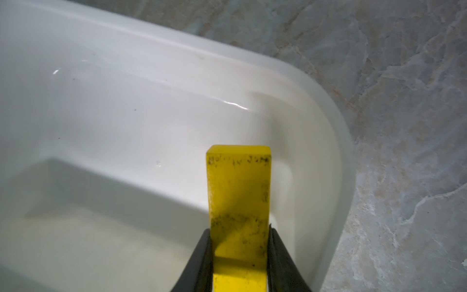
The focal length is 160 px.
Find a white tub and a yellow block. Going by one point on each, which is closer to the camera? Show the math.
White tub: pixel (122, 94), depth ≈ 13.8 cm
Yellow block: pixel (239, 165), depth ≈ 7.2 cm
Comparison: 7.2 < 13.8
Closer to the camera: yellow block
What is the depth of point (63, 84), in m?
0.143
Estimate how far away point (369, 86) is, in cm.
12.8
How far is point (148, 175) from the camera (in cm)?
14.7
